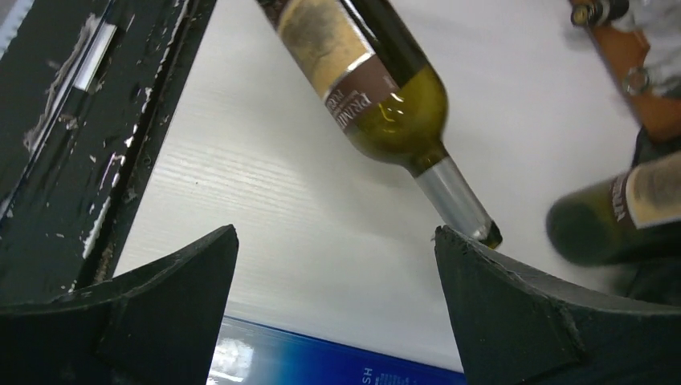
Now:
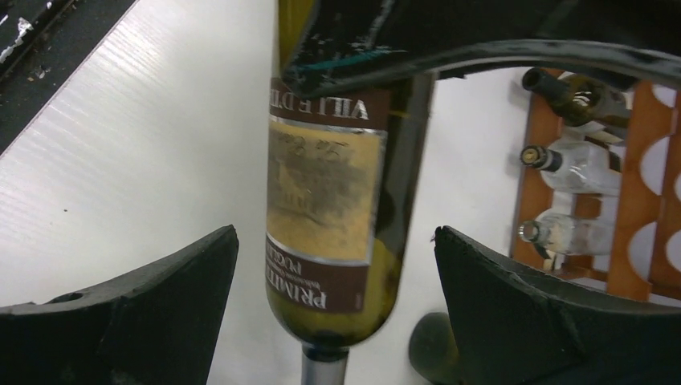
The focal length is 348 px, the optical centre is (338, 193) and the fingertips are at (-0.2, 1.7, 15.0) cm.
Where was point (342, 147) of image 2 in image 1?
[304, 1]
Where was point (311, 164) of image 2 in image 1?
[300, 27]
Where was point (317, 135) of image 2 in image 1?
[291, 9]
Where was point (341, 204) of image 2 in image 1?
[328, 31]
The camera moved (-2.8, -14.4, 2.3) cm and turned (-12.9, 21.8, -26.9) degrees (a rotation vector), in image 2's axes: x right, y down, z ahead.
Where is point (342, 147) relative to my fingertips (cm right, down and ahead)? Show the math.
Same point in image 1: (304, 1)
Lens distortion: small
With the camera's turn undone = (304, 1) rotated by (12.9, -21.8, 26.9) degrees = (286, -162)
Disparity in y = -162 - 147 = -309 px
Pixels from centre = -162 - 193 = -355 px
Depth = (focal length * move down - pixels from centre * move ahead) / disparity = (348 * (-14.4) - (-355) * 2.3) / (-309) = (-5011.2 - (-816.5)) / (-309) = -4194.7 / (-309) = 13.6 cm
Right of the camera = (x - centre x) * depth / focal length = (342 - 338) * 13.6 / 348 = 0.2 cm
Down from the camera = (y - centre y) * depth / focal length = (147 - 193) * 13.6 / 348 = -1.8 cm
From the fingertips = (right, down, depth) - fingertips = (0.2, -1.8, 13.6) - (-0.2, 1.7, 15.0) = (0.4, -3.5, -1.4) cm
Would the fingertips close on that exact spot? no
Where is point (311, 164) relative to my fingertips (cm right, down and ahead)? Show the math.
Same point in image 1: (300, 27)
Lens distortion: small
With the camera's turn undone = (300, 27) rotated by (12.9, -21.8, 26.9) degrees = (266, -134)
Disparity in y = -134 - 164 = -298 px
Pixels from centre = -134 - 193 = -327 px
Depth = (focal length * move down - pixels from centre * move ahead) / disparity = (348 * (-14.4) - (-327) * 2.3) / (-298) = (-5011.2 - (-752.1)) / (-298) = -4259.1 / (-298) = 14.3 cm
Right of the camera = (x - centre x) * depth / focal length = (311 - 338) * 14.3 / 348 = -1.1 cm
Down from the camera = (y - centre y) * depth / focal length = (164 - 193) * 14.3 / 348 = -1.2 cm
From the fingertips = (right, down, depth) - fingertips = (-1.1, -1.2, 14.3) - (-0.2, 1.7, 15.0) = (-0.9, -2.9, -0.7) cm
Would the fingertips close on that exact spot? no
